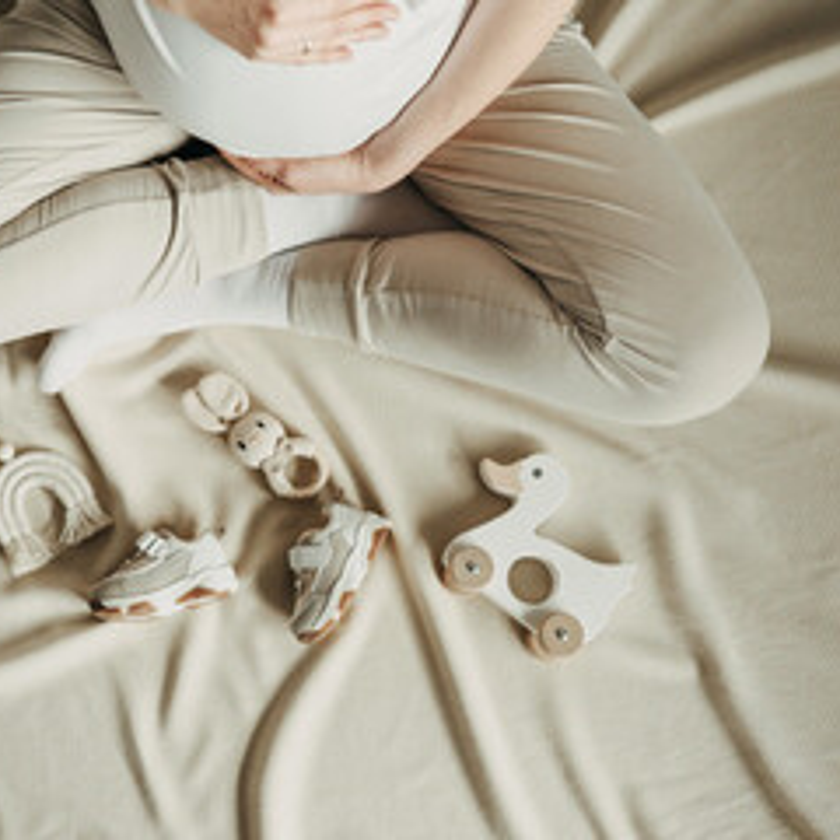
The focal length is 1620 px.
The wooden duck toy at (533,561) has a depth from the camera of 119 cm.
